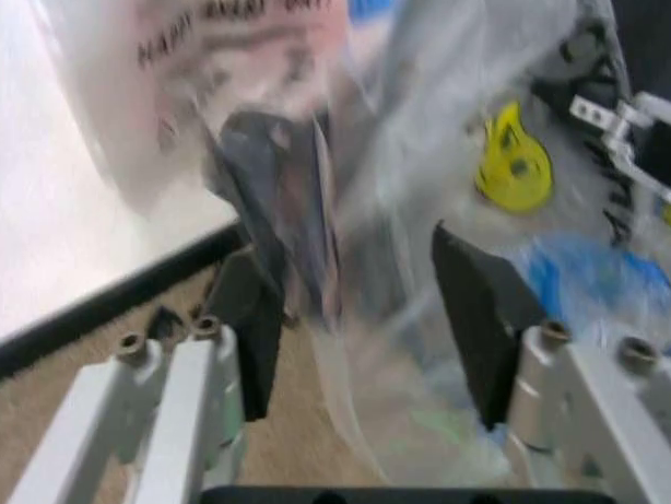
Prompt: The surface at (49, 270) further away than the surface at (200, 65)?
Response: Yes

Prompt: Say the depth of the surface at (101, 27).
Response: 26.8cm

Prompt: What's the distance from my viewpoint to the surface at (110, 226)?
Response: 43.5cm

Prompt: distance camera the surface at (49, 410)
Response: 44.6cm

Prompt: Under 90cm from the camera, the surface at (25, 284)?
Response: Yes

